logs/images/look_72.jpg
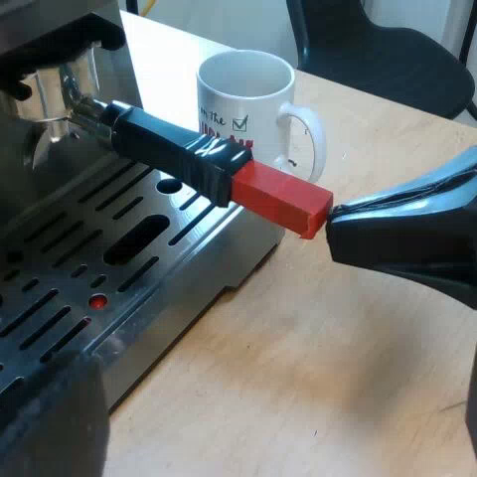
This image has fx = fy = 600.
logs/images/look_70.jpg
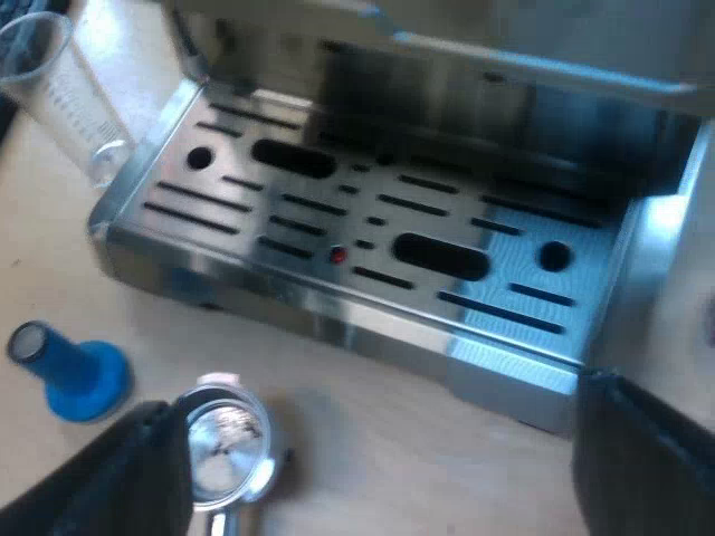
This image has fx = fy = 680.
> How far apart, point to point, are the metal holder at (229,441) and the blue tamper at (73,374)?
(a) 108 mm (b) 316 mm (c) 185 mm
(a)
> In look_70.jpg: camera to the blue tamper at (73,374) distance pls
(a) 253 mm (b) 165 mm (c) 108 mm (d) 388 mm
(d)
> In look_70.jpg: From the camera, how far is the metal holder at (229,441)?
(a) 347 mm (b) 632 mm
(a)
